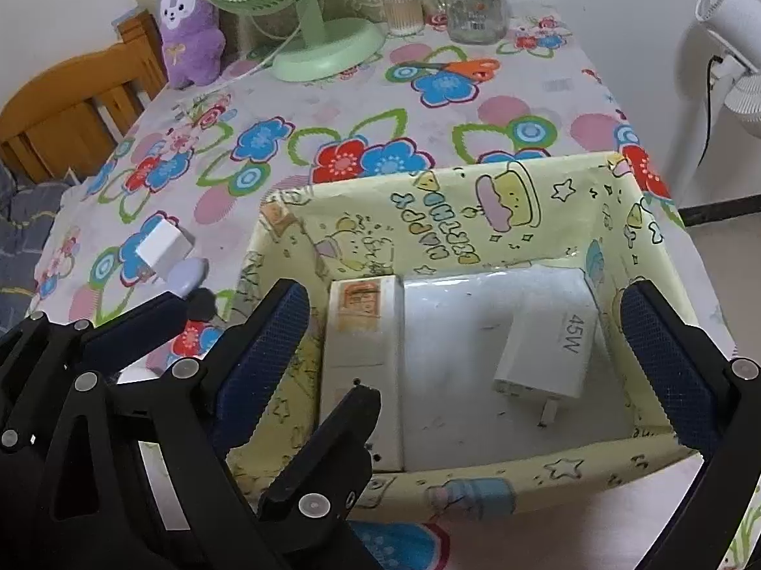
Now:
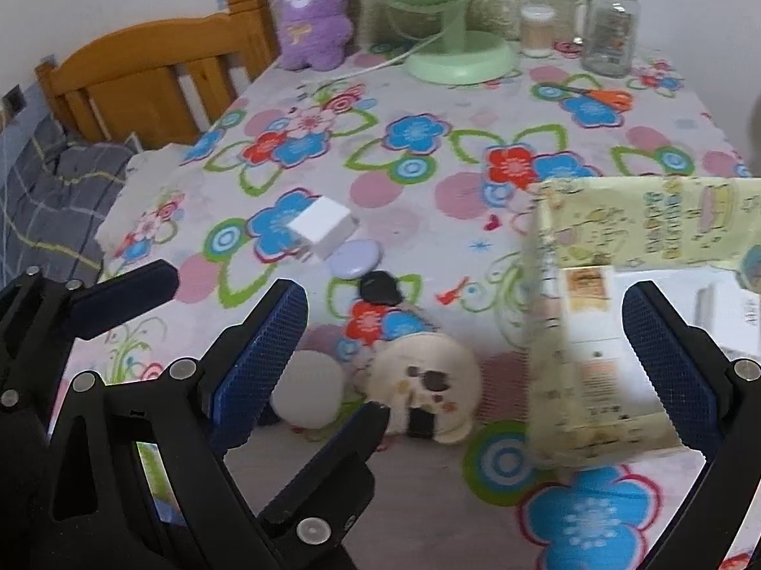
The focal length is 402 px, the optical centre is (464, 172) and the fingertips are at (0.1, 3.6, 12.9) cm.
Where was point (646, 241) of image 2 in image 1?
[423, 248]
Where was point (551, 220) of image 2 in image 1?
[258, 241]
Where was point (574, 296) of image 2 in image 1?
[343, 314]
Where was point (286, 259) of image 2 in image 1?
[139, 282]
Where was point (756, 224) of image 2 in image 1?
[588, 213]
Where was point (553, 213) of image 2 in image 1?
[270, 231]
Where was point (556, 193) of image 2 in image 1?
[285, 206]
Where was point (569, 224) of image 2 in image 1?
[322, 236]
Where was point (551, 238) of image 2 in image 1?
[251, 262]
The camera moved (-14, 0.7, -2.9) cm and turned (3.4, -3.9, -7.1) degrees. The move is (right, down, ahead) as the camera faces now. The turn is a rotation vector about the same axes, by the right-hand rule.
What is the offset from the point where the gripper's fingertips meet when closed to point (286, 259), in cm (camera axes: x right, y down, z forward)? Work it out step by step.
Match in image 1: (139, 282)
Lens distortion: too large to triangulate
Depth by eye ≈ 31.8 cm
Right of the camera ≈ -15.4 cm
Down from the camera ≈ 7.5 cm
Offset = (right, down, depth) - fingertips = (-15.4, 7.5, 31.8) - (0.1, 3.6, 12.9) = (-15.5, 3.9, 18.9) cm
Would closing now pinch that exact spot? no
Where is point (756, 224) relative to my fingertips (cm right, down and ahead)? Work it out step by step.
Match in image 1: (588, 213)
Lens distortion: too large to triangulate
Depth by eye ≈ 24.4 cm
Right of the camera ≈ 22.2 cm
Down from the camera ≈ 4.0 cm
Offset = (right, down, depth) - fingertips = (22.2, 4.0, 24.4) - (0.1, 3.6, 12.9) = (22.1, 0.4, 11.5) cm
Would closing now pinch that exact spot? no
